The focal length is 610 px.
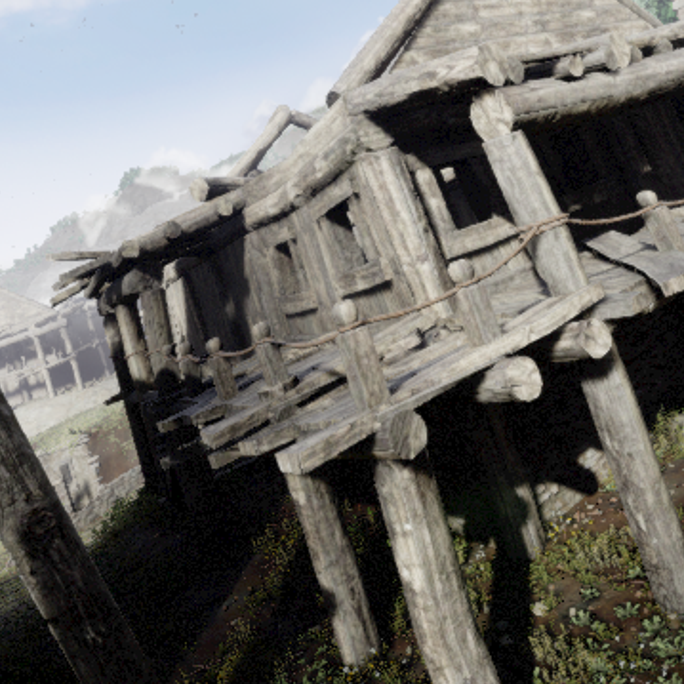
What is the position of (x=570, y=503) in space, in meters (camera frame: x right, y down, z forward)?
(2.97, 2.01, 8.12)

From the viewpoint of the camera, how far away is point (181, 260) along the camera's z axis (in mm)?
15547

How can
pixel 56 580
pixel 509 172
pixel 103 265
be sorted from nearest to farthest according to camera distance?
pixel 56 580 → pixel 509 172 → pixel 103 265

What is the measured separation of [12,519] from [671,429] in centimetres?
810

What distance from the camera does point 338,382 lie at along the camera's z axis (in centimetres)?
656

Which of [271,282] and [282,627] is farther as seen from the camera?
[271,282]

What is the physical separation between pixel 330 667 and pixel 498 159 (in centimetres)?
542

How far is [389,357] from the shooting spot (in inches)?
270

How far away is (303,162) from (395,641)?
621 cm

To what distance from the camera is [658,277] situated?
5.51m

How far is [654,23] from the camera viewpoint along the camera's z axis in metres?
10.9

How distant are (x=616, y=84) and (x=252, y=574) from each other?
825 cm

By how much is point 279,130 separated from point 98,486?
642 inches

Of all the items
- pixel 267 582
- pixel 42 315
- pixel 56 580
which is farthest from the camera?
pixel 42 315

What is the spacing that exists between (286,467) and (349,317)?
3.64ft

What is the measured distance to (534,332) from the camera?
195 inches

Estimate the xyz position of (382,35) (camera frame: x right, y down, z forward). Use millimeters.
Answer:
(565, -4321, 7959)

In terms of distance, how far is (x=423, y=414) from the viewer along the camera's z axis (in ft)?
27.4

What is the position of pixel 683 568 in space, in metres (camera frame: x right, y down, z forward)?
(3.03, 1.95, 5.61)

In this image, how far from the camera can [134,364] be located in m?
12.7

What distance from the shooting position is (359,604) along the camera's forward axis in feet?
21.8

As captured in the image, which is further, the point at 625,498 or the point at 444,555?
the point at 625,498

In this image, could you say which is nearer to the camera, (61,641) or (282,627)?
(61,641)
